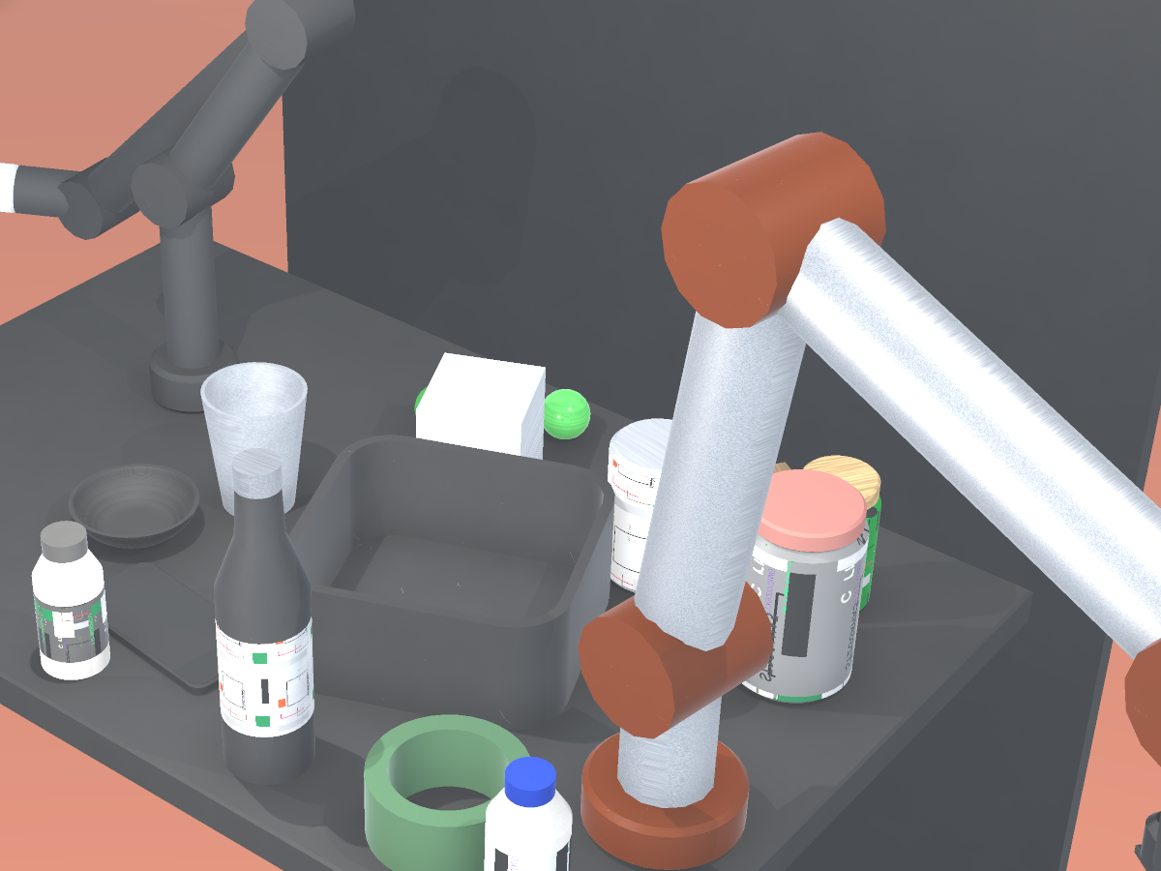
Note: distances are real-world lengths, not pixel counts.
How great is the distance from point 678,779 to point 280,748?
0.26 metres

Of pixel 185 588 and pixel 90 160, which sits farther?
pixel 90 160

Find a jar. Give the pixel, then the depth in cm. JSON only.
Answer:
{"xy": [809, 583], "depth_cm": 157.2}

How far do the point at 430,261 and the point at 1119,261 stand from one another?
0.69 metres

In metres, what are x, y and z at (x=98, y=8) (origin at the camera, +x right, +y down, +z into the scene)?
(-0.832, -0.737, 4.137)

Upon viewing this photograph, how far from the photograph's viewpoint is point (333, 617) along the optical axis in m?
1.58

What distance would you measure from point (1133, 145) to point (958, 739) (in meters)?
0.59

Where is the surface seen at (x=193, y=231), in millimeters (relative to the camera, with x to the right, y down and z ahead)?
(-296, -156, 1832)

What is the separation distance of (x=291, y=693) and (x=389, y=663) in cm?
9.8

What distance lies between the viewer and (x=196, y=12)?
13.579 feet

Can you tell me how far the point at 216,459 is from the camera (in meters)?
1.77

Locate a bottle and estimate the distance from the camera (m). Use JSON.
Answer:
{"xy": [264, 633], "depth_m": 1.479}

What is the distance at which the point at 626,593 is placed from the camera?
1731mm

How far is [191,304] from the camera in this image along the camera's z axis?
1.86m

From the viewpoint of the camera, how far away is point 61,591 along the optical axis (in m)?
1.59

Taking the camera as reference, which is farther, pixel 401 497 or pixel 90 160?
pixel 90 160

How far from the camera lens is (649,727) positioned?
1.44 metres

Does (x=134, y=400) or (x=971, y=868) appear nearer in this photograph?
(x=134, y=400)

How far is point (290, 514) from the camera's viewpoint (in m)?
1.80
